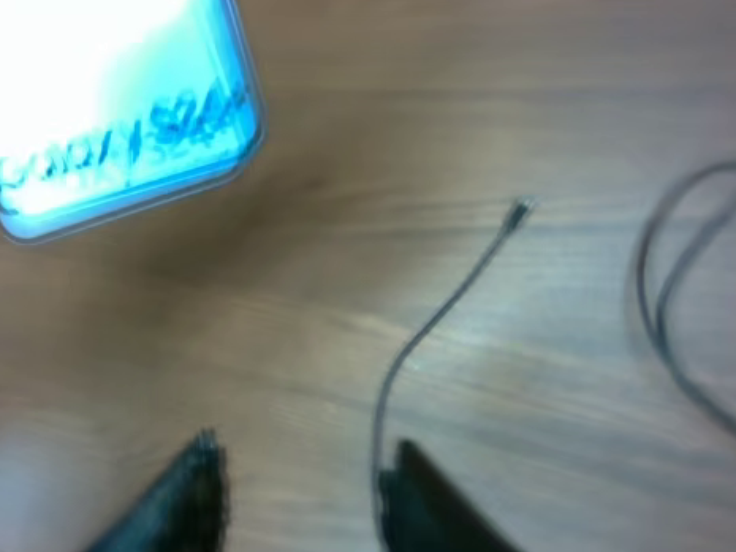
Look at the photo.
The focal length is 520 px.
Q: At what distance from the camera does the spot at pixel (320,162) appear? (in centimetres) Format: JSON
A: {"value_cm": 49.1}
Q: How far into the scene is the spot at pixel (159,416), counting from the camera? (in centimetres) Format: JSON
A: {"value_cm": 49.3}
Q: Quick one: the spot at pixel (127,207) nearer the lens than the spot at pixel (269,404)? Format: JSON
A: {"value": false}
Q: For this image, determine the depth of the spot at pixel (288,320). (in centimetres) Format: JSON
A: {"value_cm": 47.4}
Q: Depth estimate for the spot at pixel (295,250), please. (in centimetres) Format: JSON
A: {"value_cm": 48.4}
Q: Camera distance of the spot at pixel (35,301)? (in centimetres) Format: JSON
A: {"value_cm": 55.9}
